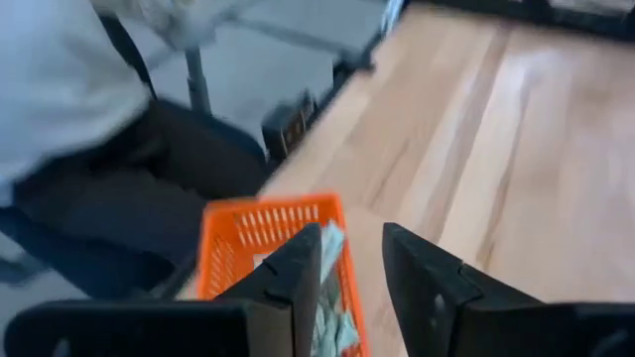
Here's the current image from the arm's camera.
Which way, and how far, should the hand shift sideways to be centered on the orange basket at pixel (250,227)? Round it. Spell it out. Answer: Three inches left
